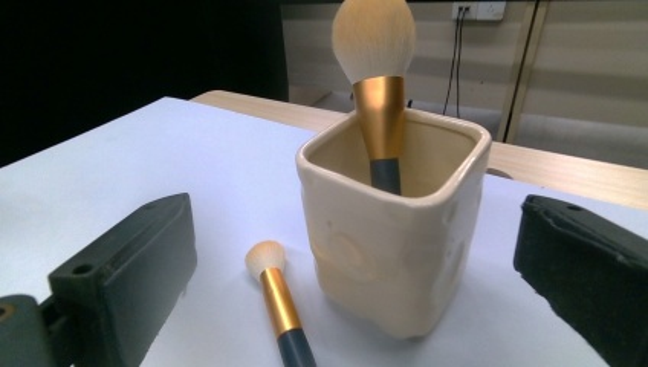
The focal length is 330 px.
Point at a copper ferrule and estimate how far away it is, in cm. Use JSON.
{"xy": [379, 92], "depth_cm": 18.3}
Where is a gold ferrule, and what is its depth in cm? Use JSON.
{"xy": [285, 317], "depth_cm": 19.9}
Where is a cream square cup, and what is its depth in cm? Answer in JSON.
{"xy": [390, 240], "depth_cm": 14.7}
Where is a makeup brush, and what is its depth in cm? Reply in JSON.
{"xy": [263, 257], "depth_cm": 22.9}
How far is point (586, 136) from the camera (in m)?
1.249
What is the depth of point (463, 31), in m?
1.212
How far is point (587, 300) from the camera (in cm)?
6.4
